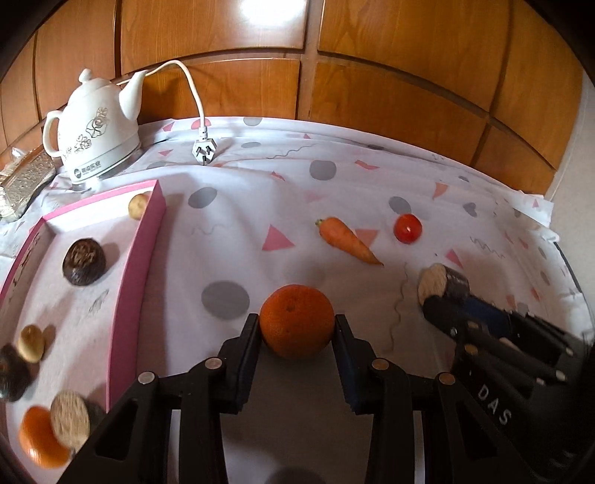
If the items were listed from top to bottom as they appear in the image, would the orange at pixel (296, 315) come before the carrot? no
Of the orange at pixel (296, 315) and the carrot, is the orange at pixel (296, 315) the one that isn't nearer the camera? no
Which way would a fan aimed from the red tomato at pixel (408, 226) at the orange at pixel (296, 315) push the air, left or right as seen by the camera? left
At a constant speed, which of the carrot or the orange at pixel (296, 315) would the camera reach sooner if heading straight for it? the orange
